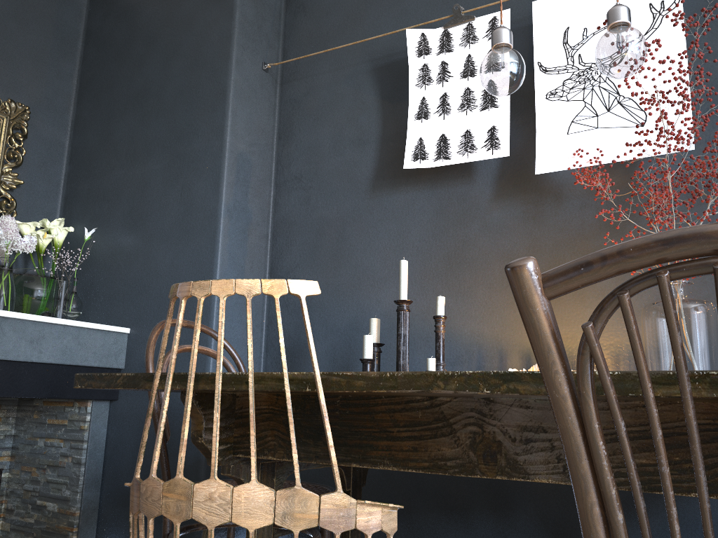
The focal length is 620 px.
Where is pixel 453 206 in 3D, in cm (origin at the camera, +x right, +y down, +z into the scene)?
(35, -27, 228)

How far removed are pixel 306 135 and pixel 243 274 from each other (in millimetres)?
676

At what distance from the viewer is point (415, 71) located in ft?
7.72

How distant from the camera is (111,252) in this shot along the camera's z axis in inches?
110

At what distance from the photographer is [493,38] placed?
1.53 meters

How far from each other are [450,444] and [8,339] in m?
1.81

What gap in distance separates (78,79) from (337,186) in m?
1.64

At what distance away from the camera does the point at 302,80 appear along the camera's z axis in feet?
9.17

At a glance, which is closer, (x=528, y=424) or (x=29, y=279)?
(x=528, y=424)

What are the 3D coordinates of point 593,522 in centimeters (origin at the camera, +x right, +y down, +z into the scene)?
(21, 21, 55)

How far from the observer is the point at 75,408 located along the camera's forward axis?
8.40ft

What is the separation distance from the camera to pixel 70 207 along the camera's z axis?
3.04 m

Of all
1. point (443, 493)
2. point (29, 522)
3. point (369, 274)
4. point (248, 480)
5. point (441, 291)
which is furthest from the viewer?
point (29, 522)

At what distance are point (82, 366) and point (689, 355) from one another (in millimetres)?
2134

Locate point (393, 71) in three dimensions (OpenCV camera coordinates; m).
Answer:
(0.14, -0.85, 2.54)

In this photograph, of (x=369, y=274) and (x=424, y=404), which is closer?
(x=424, y=404)

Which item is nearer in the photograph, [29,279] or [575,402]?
[575,402]

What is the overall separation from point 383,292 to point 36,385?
1336 millimetres

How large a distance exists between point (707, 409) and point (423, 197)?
1.57 meters

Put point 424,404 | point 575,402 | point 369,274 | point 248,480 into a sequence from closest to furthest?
point 575,402
point 424,404
point 248,480
point 369,274

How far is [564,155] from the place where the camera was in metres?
1.98

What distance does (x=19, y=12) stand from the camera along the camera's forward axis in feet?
9.78

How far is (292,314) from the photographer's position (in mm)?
2579
